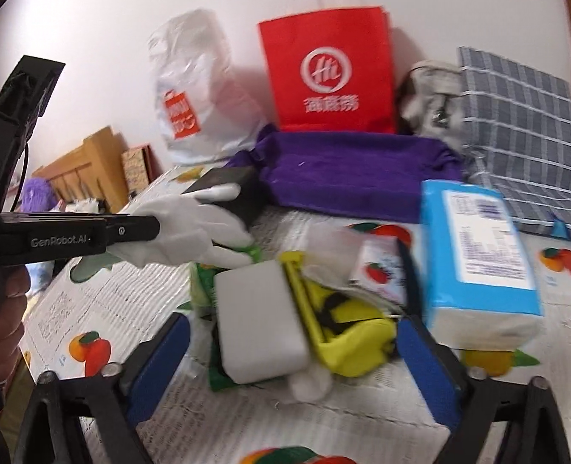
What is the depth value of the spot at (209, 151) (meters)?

0.509

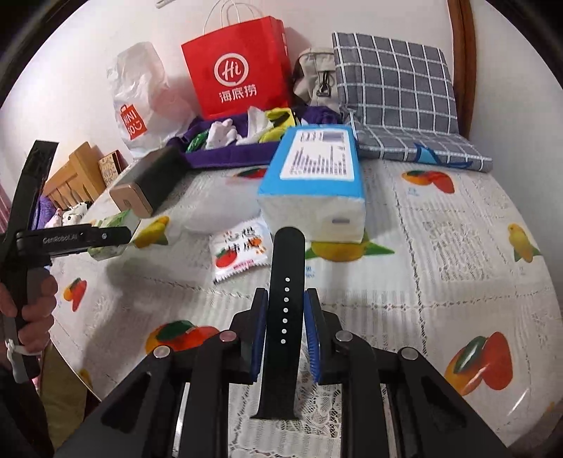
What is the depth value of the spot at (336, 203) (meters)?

0.164

